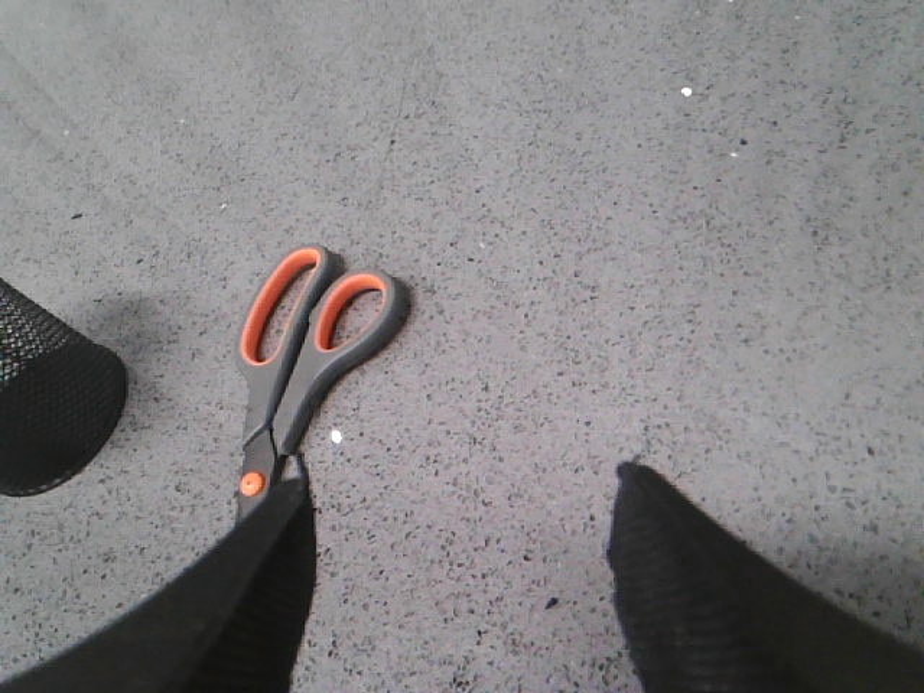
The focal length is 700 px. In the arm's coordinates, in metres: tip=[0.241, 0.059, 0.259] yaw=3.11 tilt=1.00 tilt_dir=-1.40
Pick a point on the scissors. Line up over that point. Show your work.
Scissors: pixel (290, 381)
Going straight down, the gripper lands at: (612, 667)
Gap right in the image ≈ -0.120 m
Gap up in the image ≈ 0.121 m
Image right, in the arm's axes = (cos(yaw), sin(yaw)) = (cos(3.11), sin(3.11)) = (-1.000, 0.032)
Image up, in the arm's axes = (-sin(yaw), cos(yaw)) = (-0.032, -1.000)
Move = gap right · image right + gap up · image up = -0.120 · (-1.000, 0.032) + 0.121 · (-0.032, -1.000) = (0.116, -0.125) m
New position = tip + move = (0.241, 0.059) + (0.116, -0.125) = (0.357, -0.066) m
Distance to move = √(0.116² + (-0.125)²) = 0.171 m
Lined up before moving (within 0.02 m)? 0.171 ≥ 0.02, so no
